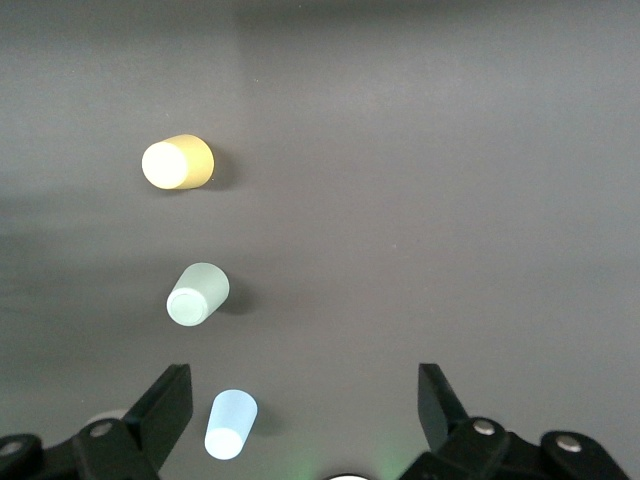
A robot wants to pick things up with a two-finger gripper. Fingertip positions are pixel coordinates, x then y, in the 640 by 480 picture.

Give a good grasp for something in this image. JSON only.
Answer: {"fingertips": [[169, 281], [219, 314]]}

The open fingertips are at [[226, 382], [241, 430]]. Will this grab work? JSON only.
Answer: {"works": false, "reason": "finger_hits_object"}

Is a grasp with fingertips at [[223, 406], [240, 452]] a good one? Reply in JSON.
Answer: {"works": true}

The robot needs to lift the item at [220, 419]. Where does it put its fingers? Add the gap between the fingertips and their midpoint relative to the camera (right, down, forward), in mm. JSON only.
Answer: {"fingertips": [[202, 422], [253, 435]], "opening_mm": 82, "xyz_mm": [-147, 291, 597]}

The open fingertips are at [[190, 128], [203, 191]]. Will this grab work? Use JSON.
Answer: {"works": false, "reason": "slips"}

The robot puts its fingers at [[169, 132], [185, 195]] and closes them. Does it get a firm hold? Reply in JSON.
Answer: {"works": true}

